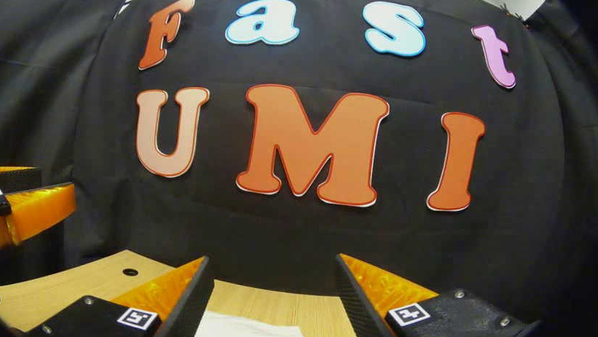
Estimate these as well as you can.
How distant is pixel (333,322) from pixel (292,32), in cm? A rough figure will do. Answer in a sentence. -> The distance separating pixel (292,32) and pixel (333,322) is roughly 96 cm.
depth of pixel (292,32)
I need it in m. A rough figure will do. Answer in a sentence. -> Looking through the camera, pixel (292,32) is about 0.58 m away.
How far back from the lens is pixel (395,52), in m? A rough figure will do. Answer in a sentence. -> From the lens, pixel (395,52) is about 0.56 m away.
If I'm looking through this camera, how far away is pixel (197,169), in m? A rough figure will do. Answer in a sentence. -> The distance between the lens and pixel (197,169) is 0.62 m.
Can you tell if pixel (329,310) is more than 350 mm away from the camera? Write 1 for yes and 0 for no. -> 1
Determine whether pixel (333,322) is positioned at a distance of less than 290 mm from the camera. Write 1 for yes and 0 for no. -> 0
